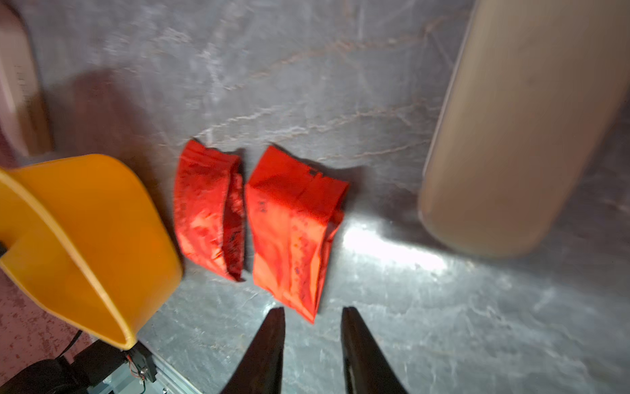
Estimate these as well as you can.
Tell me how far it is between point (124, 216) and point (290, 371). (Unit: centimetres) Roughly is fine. about 19 cm
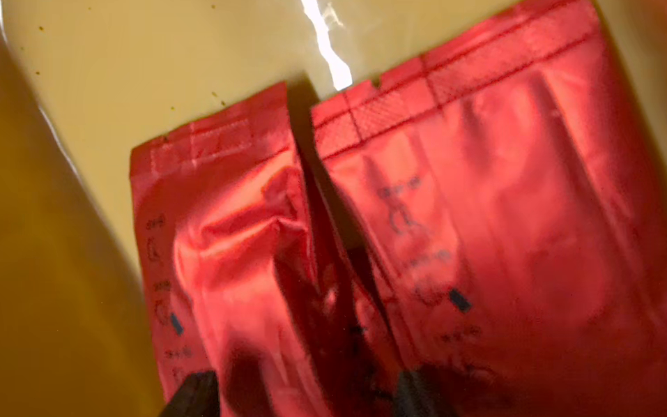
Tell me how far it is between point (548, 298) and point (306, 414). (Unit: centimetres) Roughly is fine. about 5 cm
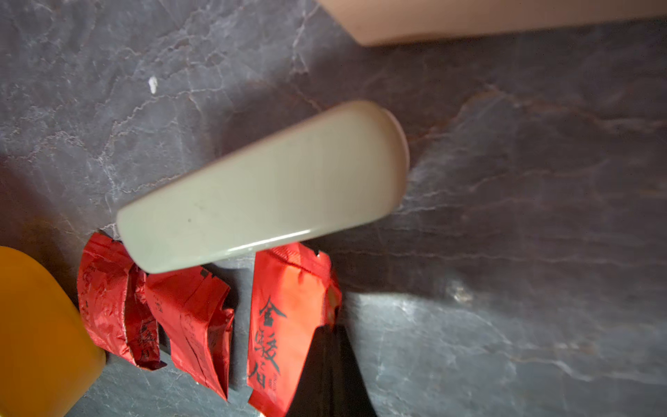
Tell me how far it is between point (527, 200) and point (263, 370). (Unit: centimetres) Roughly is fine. about 13 cm
